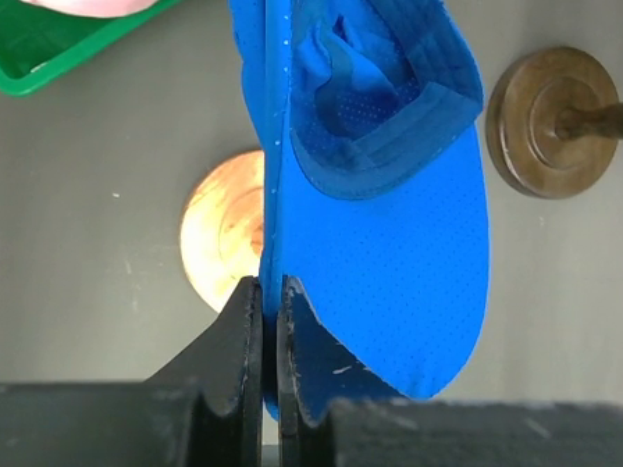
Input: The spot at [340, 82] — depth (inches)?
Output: Somewhere near 9.9 in.
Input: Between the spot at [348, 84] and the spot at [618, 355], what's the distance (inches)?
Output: approx 22.8 in
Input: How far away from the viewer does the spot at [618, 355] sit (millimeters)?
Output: Estimated at 671 mm.
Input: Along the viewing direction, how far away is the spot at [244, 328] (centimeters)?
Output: 10.3 cm, roughly.
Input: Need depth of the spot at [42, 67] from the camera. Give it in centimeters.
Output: Estimated at 35.6 cm.
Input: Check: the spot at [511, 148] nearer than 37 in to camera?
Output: Yep.
